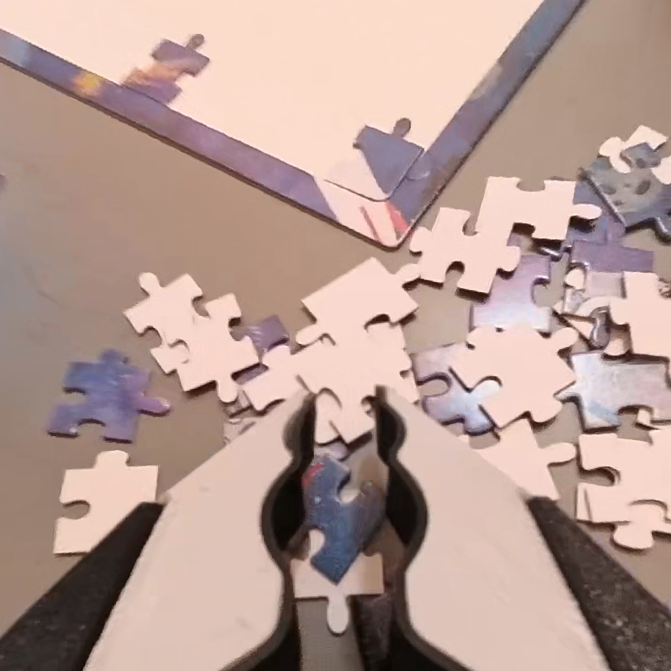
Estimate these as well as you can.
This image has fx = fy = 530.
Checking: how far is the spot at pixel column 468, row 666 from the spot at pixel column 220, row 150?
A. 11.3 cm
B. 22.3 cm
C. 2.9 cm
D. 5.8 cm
B. 22.3 cm
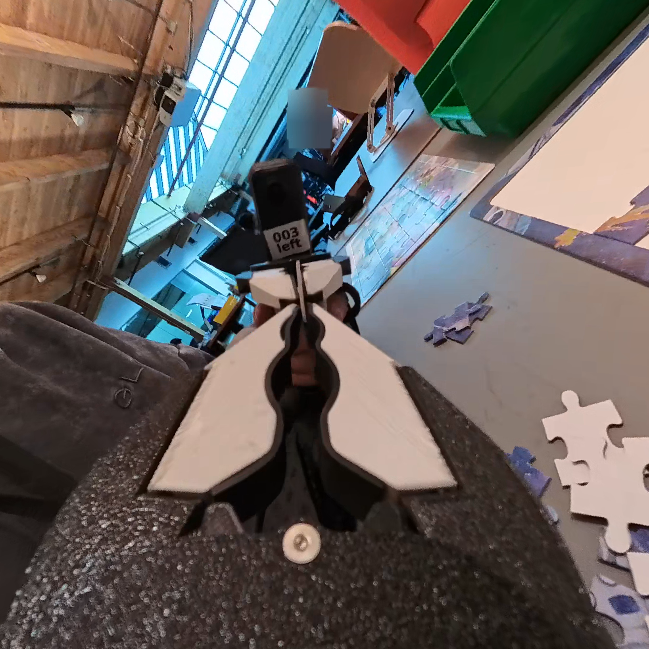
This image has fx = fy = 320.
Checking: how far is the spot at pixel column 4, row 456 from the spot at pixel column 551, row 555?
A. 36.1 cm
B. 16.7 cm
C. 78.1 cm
A. 36.1 cm
